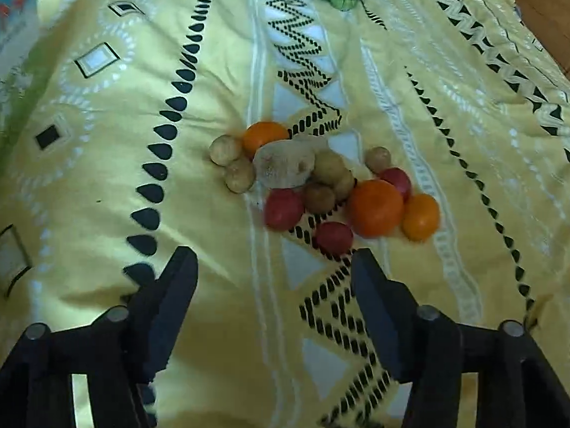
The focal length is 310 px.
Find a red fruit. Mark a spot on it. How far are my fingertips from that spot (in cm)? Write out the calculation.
Where the fingertips would meet: pixel (277, 254), depth ≈ 13.1 cm
Red fruit: pixel (283, 204), depth ≈ 20.2 cm
Ahead = object depth - fingertip depth = 20.2 - 13.1 = 7.1 cm
Right of the fingertips ≈ 0.4 cm
Down from the fingertips ≈ -1.5 cm
Distance = √(ahead² + right² + down²) = √(7.1² + 0.4² + (-1.5)²) = 7.3 cm
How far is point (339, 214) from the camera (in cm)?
22.5
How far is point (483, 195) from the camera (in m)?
0.272
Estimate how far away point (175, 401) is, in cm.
10.8
